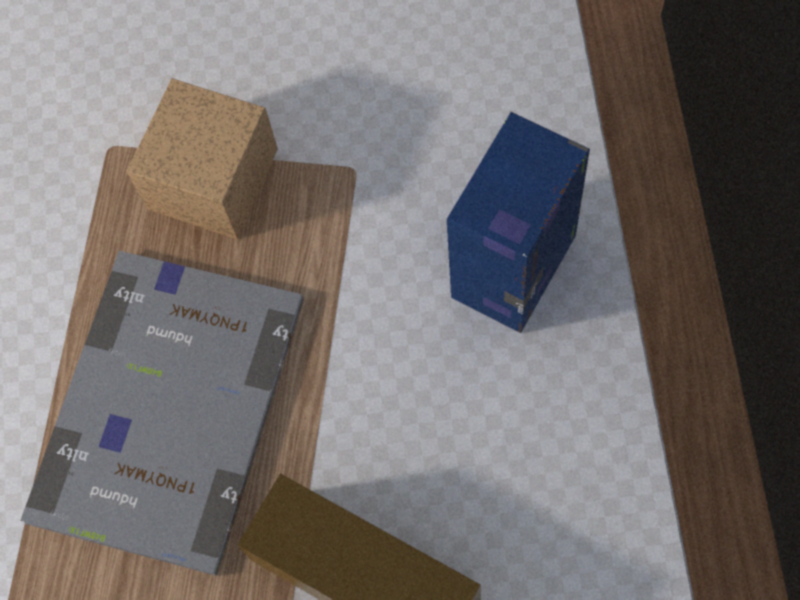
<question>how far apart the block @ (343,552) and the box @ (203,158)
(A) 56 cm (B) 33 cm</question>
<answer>(B)</answer>
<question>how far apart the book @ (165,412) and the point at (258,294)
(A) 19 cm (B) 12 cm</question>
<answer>(B)</answer>
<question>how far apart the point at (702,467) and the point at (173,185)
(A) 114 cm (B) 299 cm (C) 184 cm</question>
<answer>(A)</answer>
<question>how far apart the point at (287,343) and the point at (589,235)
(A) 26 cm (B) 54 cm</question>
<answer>(A)</answer>
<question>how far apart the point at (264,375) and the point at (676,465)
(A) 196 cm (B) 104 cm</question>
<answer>(B)</answer>
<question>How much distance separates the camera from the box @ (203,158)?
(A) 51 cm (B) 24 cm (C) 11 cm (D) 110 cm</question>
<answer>(D)</answer>
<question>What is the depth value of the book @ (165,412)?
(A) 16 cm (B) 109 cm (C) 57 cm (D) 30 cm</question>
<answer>(B)</answer>
